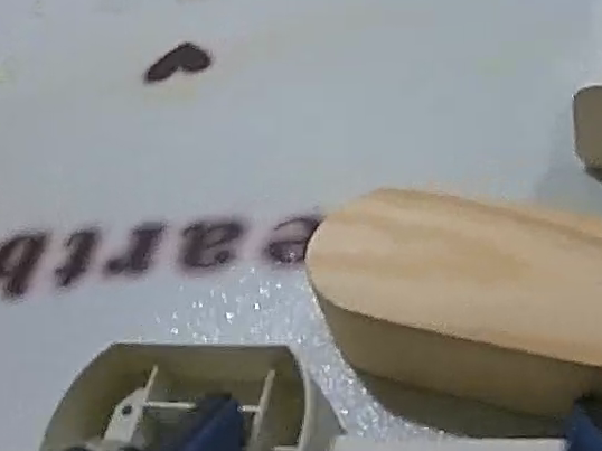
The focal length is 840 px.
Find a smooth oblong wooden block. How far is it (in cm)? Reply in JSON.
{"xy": [519, 307], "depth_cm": 16.6}
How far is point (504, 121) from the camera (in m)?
0.250
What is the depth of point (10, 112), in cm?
31.1
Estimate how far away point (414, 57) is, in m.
0.284
